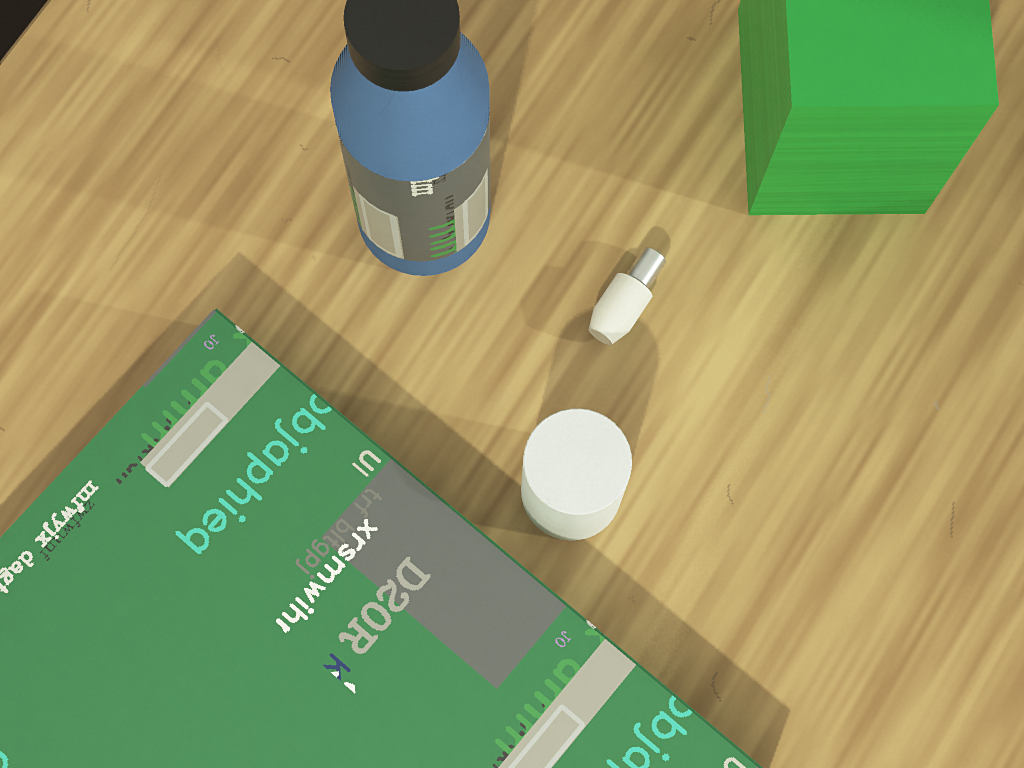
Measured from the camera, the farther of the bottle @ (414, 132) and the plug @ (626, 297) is the plug.
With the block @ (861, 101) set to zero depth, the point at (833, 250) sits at 82 mm.
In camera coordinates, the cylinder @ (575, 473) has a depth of 515 mm.
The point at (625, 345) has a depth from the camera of 572 mm.
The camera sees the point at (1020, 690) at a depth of 544 mm.
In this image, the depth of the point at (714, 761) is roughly 511 mm.
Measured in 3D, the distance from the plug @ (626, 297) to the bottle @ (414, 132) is 118 mm.
